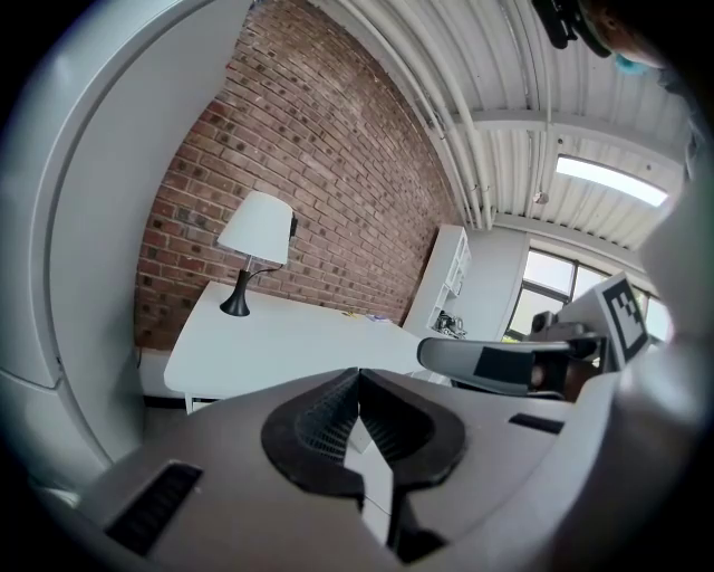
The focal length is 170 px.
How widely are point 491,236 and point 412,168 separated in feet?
7.199

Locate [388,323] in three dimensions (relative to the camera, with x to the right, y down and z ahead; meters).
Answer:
(0.248, 0.328, 1.268)

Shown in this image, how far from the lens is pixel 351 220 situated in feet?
3.435

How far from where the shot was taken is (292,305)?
0.794m

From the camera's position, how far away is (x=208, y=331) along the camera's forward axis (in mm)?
316

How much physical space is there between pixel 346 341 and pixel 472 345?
0.589 metres

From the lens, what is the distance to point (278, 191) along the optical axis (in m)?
0.703

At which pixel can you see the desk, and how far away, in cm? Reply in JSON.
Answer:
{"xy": [280, 346], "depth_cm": 41.4}

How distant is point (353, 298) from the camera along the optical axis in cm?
125.7

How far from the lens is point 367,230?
116.0 centimetres

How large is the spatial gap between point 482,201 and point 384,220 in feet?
6.712

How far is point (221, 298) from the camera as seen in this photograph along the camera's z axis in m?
0.504

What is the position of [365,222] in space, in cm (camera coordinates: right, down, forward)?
(5.9, -40.4, 112.5)

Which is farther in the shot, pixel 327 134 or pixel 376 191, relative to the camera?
pixel 376 191

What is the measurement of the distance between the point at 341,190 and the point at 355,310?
33.88 inches

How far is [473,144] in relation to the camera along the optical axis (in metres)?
1.115

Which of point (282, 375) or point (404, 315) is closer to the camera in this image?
point (282, 375)

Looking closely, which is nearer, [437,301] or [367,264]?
[367,264]
